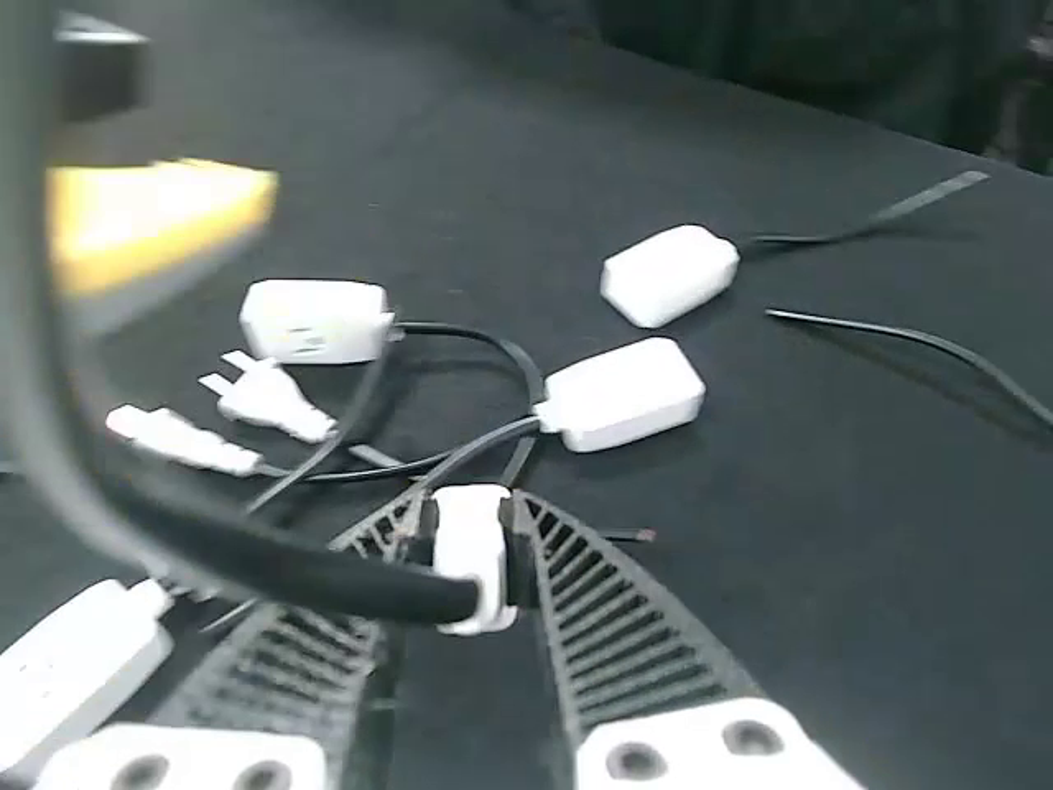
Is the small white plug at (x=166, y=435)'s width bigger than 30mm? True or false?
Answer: False
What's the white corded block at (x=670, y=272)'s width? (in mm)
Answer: 33mm
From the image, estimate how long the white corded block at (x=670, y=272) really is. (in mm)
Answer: 54mm
